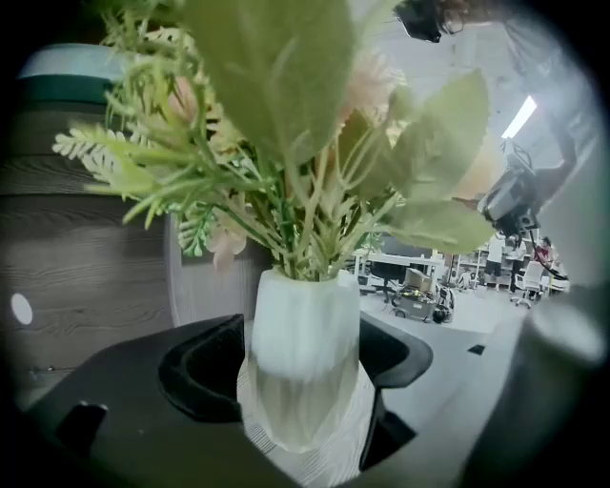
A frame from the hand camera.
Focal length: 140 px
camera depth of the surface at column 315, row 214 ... 83 mm
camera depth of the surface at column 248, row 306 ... 317 mm
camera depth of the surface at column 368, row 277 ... 2292 mm
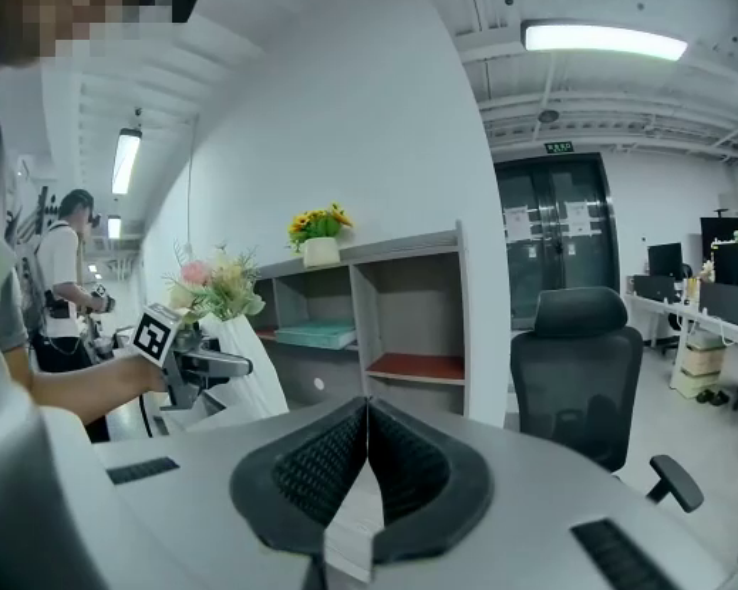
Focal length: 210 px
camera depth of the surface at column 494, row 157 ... 2296 mm
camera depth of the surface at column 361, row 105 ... 555 mm
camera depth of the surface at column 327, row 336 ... 515 mm
